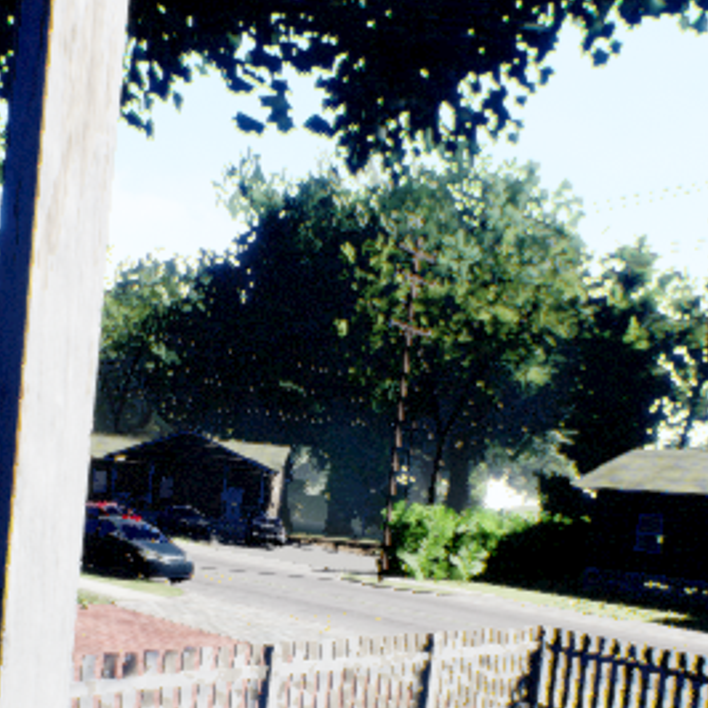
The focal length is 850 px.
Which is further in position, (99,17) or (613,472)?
(613,472)

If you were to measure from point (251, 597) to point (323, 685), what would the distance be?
13.9 m

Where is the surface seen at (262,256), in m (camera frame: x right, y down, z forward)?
(-8.12, -7.51, 75.17)

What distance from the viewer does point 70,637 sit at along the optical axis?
6.35 feet

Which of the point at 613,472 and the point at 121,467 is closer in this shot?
the point at 613,472

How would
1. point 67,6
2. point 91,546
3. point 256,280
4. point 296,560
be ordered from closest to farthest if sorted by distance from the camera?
point 67,6 < point 91,546 < point 296,560 < point 256,280

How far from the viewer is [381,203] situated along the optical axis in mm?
74818

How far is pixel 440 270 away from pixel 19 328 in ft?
241

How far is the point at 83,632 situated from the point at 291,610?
6611mm

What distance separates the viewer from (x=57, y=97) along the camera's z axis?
6.73 ft

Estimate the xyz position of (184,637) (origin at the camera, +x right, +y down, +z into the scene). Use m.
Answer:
(-3.02, 5.04, 14.30)

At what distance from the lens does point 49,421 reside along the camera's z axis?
1951mm

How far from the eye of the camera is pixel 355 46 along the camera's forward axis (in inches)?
288

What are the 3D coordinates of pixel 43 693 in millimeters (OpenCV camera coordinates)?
(-749, 811, 1867)

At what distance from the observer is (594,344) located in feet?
213

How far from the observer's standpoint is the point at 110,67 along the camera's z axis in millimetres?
2167

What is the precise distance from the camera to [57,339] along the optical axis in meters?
1.99

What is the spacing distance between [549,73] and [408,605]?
16553 mm

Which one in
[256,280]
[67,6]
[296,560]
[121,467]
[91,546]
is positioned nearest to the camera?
[67,6]

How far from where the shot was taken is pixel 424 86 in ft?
24.4

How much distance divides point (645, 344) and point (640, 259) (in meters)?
6.15

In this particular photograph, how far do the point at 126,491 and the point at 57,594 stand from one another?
200 feet

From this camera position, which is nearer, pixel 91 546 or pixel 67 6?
pixel 67 6
